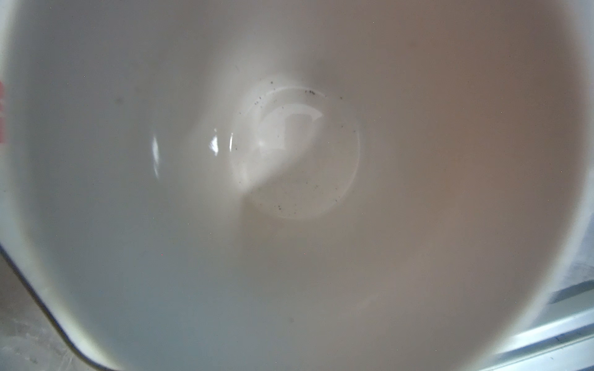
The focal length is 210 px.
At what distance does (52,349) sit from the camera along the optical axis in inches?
6.69

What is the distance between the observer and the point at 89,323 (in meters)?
0.044

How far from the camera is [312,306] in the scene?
0.223 ft

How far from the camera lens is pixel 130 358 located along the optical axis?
0.145 feet

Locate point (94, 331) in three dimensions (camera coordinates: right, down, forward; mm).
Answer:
(-41, 29, 44)

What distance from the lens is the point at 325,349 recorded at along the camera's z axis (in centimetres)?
5.9

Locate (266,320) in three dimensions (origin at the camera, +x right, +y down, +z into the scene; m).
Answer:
(-0.007, 0.040, 0.064)

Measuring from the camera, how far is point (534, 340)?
0.435 feet

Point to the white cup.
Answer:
[296,153]

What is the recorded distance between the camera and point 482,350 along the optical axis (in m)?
0.048

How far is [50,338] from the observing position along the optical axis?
16.8 cm
